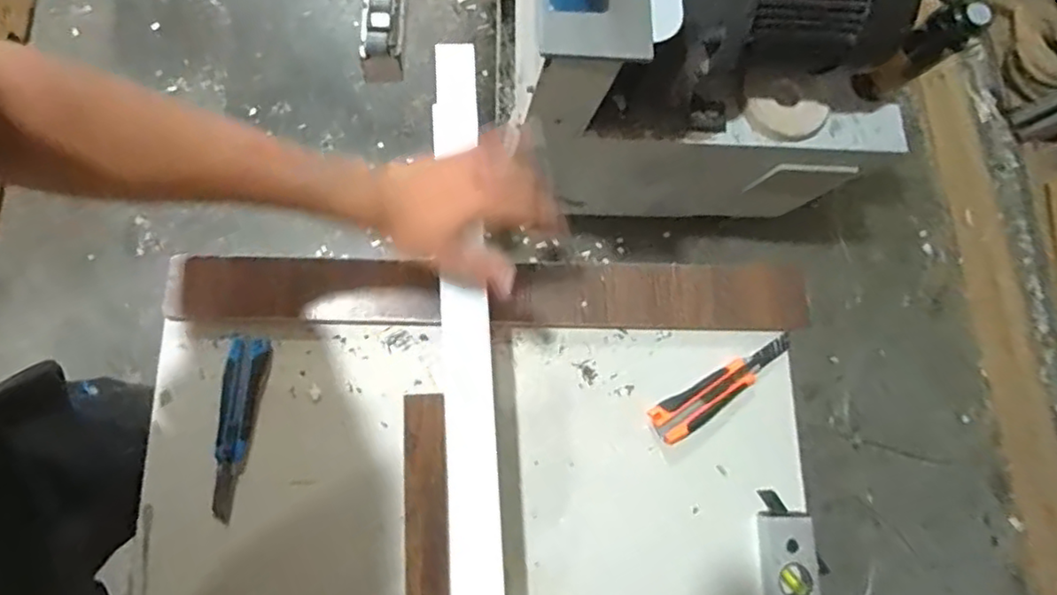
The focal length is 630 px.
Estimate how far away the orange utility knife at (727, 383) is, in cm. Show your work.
Edge pixels: (650, 425), (790, 345)
Real span across the line of sight ≈ 17.9 cm
Span in the image = √((790 − 650)² + (425 − 345)²) = 161 px
Depth = focal length × real span ÷ span in the image = 630 × 17.9 ÷ 161 = 70.0 cm
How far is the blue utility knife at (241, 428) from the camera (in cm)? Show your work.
Edge pixels: (258, 337), (214, 517)
Real span across the line of sight ≈ 19.4 cm
Span in the image = √((258 − 214)² + (517 − 337)²) = 185 px
Depth = focal length × real span ÷ span in the image = 630 × 19.4 ÷ 185 = 66.1 cm
